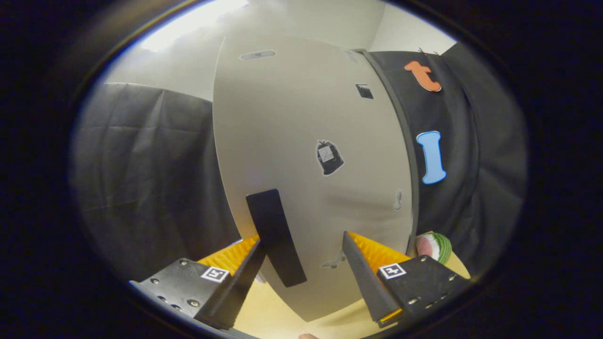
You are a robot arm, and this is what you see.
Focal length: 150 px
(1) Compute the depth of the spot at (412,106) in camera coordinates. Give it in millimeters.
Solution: Approximately 579 mm.
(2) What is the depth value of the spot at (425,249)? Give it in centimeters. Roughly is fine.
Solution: Its depth is about 49 cm.
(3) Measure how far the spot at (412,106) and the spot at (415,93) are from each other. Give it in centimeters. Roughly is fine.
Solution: Roughly 11 cm.
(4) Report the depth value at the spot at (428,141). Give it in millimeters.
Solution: About 572 mm.
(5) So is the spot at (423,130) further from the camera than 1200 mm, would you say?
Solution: No
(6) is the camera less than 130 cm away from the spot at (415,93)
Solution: Yes
